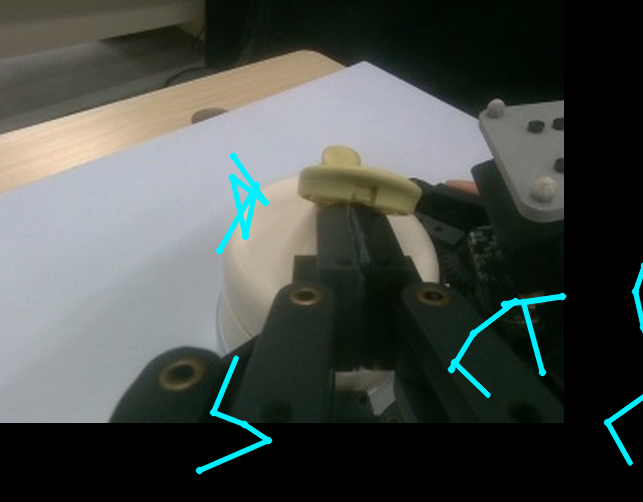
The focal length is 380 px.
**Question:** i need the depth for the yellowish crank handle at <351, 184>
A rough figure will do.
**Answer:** 10 cm

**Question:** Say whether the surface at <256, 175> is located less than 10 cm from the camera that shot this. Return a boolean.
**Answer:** false

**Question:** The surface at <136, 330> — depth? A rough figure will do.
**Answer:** 22 cm

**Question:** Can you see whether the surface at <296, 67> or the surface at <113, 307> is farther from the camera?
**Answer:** the surface at <296, 67>

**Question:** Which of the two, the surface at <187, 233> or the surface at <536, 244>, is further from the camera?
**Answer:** the surface at <187, 233>

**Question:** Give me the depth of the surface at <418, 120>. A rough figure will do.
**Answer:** 44 cm

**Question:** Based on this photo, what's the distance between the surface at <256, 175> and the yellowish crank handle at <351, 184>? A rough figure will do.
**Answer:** 24 cm

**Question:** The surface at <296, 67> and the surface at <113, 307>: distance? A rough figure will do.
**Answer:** 42 cm

